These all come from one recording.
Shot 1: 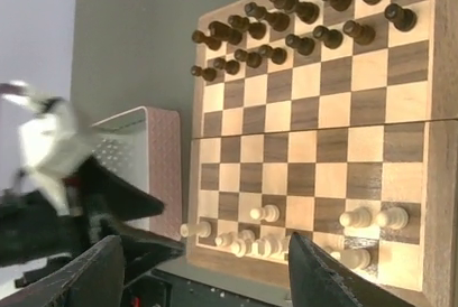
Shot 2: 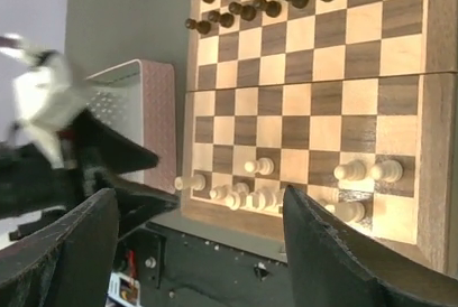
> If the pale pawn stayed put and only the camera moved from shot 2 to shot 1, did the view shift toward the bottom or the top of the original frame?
the top
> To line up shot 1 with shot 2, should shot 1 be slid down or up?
up
